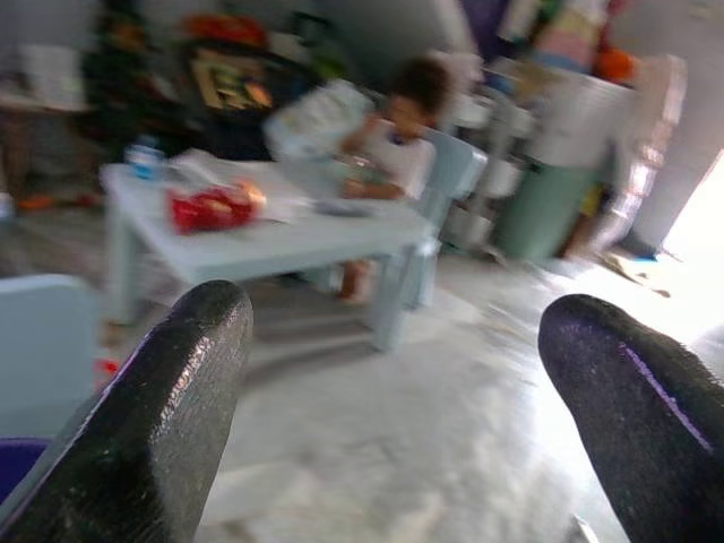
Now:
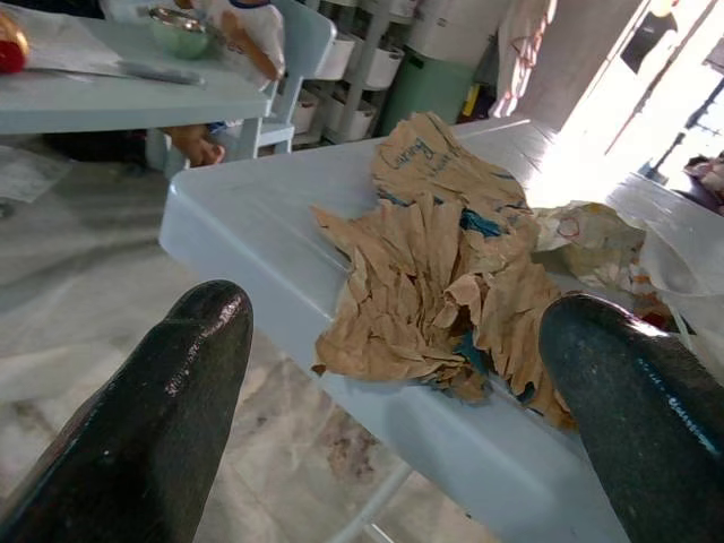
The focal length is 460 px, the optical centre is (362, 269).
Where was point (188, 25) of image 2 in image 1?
[361, 164]
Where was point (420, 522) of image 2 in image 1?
out of view
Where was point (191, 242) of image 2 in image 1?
hidden
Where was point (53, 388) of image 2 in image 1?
[255, 508]
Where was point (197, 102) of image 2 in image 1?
[378, 234]
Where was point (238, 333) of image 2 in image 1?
on the gripper
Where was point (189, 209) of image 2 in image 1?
hidden
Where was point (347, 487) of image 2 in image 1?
out of view
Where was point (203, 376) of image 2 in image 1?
on the gripper
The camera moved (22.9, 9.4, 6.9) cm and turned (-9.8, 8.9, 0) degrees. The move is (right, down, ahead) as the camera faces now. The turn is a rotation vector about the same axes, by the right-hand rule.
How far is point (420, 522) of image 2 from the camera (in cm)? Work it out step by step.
Same point in image 1: out of view, so can't triangulate
Depth by eye: about 92.2 cm
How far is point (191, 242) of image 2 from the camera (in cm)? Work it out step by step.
Same point in image 1: hidden, so can't triangulate
Depth by eye: about 25.6 cm
